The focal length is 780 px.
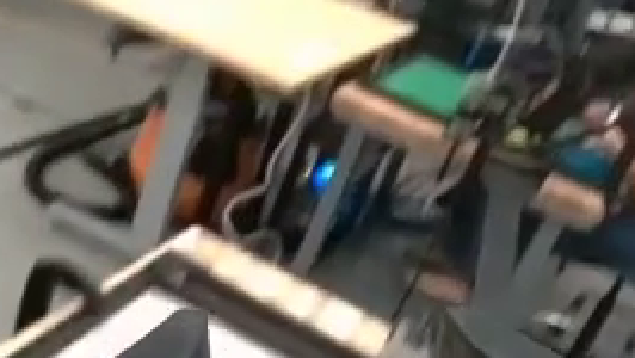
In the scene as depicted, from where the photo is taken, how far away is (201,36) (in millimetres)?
2225

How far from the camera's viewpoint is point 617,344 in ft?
10.38

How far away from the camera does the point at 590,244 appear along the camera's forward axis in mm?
2566

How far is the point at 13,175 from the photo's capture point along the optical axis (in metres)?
2.95

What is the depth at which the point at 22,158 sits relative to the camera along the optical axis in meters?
3.10

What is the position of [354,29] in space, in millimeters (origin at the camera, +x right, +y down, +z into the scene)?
(142, -606, 3214)

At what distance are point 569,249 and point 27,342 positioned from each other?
216.3cm

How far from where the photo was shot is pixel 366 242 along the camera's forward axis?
3.26 m

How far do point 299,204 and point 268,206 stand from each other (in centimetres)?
12.9

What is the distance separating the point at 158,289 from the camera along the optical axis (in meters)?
0.95

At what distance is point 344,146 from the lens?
2.69m

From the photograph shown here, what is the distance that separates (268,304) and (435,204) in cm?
225.7

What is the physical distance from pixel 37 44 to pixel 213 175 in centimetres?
214.1

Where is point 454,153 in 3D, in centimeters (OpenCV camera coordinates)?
(38.7, -6.9, 226.5)

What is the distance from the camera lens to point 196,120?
2577mm

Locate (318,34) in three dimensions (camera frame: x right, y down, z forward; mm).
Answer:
(-3, -519, 2836)
